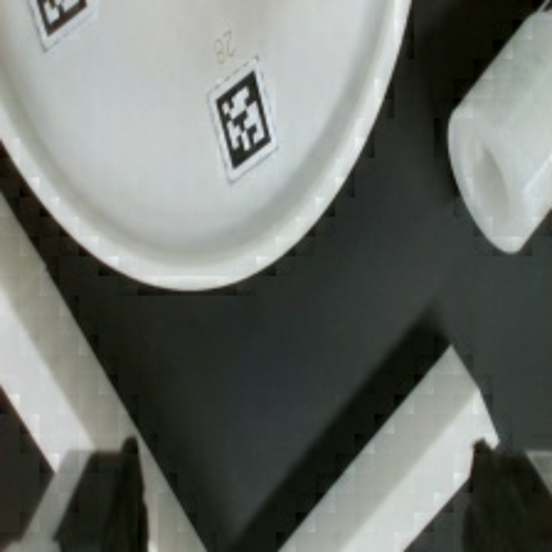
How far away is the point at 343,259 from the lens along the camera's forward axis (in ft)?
0.656

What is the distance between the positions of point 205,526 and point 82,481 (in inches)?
6.38

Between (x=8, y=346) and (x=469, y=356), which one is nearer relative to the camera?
(x=8, y=346)

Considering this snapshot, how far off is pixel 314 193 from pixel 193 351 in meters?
0.080

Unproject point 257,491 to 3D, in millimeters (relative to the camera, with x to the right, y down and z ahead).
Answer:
(-13, 70, 221)

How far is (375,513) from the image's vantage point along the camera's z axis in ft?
0.643

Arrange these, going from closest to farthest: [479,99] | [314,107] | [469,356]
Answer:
1. [479,99]
2. [314,107]
3. [469,356]

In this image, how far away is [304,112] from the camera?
0.608 feet

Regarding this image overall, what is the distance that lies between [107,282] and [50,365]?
0.110 ft

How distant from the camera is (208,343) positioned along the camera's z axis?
0.673ft

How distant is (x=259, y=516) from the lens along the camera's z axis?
8.81 inches

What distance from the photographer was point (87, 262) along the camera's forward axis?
19.6 centimetres

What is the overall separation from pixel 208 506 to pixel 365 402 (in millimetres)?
95

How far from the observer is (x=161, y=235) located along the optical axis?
19.3 cm

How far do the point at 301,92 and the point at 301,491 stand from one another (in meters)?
0.124

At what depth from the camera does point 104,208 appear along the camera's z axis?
189 millimetres

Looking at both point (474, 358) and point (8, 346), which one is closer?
point (8, 346)

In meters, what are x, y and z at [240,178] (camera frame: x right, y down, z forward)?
(-0.019, -0.025, 0.189)

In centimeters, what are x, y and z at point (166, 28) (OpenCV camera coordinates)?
(-5.1, -6.2, 17.7)

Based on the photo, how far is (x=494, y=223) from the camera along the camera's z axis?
17.6cm

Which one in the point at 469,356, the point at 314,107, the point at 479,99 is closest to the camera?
the point at 479,99
